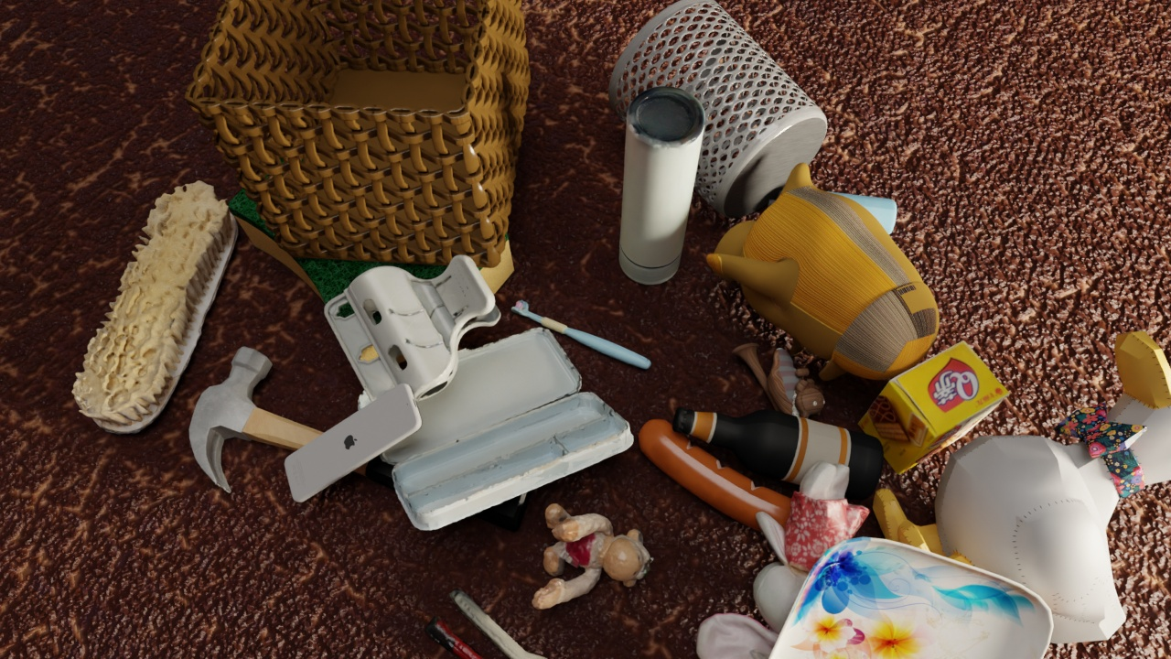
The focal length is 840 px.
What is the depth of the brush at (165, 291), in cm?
85.5
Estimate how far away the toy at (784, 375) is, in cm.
79.8
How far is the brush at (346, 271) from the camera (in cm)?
87.3
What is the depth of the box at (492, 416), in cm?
76.5
